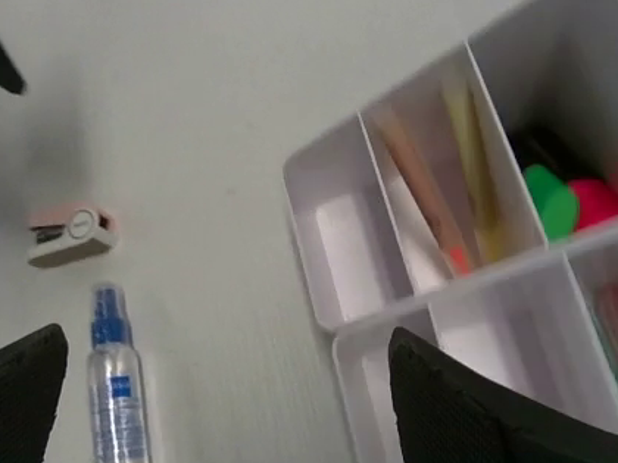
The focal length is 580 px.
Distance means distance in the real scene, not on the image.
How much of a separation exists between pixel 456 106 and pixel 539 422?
0.202 m

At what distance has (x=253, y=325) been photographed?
355 millimetres

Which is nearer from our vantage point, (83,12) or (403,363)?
(403,363)

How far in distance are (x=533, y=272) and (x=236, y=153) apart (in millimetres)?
226

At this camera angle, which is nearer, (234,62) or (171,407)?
(171,407)

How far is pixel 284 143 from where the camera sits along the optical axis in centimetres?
38.7

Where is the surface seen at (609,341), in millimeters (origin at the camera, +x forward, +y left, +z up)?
(292, -146, -54)

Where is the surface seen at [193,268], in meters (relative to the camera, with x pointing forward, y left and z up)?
(0.376, 0.077, -0.024)

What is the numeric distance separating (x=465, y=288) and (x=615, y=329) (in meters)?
0.107

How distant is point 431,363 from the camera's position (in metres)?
0.119

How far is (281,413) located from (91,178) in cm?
22.3

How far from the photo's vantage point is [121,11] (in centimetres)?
45.7

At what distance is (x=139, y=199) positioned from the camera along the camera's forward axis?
1.320 feet

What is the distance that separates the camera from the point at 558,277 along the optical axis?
0.732ft

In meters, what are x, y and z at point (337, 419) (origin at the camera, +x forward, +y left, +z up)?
(0.326, -0.016, -0.108)

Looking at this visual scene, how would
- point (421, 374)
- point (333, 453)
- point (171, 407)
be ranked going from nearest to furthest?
point (421, 374), point (333, 453), point (171, 407)

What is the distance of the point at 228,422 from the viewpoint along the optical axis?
340 mm

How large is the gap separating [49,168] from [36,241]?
69mm

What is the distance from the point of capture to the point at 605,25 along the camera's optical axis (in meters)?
0.231

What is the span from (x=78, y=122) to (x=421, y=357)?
0.388 m

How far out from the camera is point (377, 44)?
1.283 feet

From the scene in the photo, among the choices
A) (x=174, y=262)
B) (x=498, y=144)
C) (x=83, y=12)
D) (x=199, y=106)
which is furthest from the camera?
(x=83, y=12)

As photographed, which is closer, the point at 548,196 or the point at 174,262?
the point at 548,196
